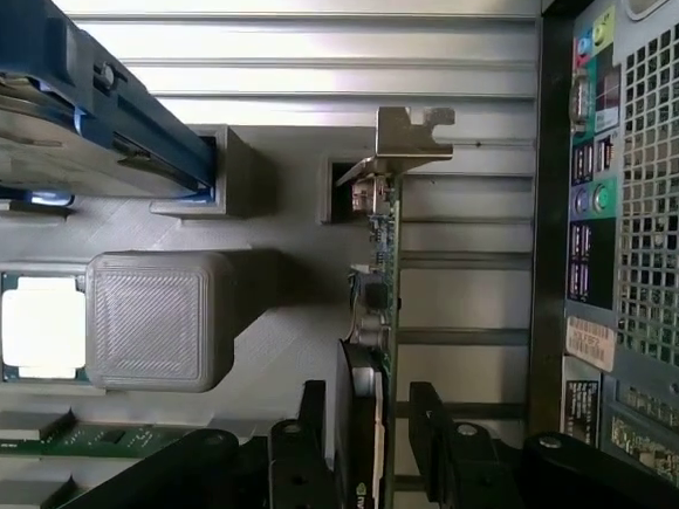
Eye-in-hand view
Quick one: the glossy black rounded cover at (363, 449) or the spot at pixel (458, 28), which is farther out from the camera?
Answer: The spot at pixel (458, 28).
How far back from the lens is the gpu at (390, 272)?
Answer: 15.6 cm.
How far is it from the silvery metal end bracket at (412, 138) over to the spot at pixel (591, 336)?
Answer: 13.9 cm.
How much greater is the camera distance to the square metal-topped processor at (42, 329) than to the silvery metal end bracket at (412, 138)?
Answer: 10.9 cm.
